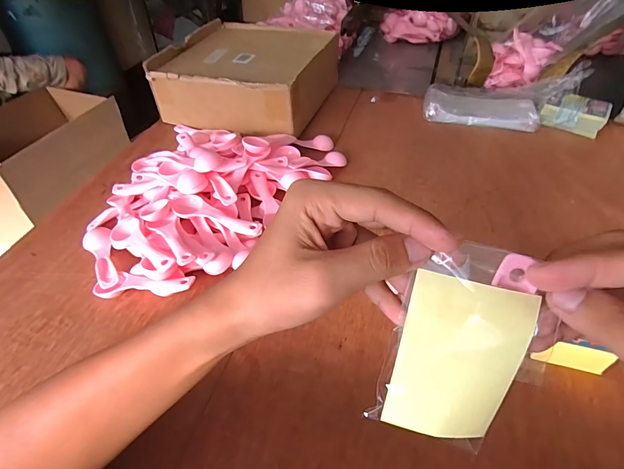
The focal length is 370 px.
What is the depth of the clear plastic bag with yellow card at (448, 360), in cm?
18.8
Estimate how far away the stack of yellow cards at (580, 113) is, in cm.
61.8
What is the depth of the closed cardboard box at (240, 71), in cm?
67.4
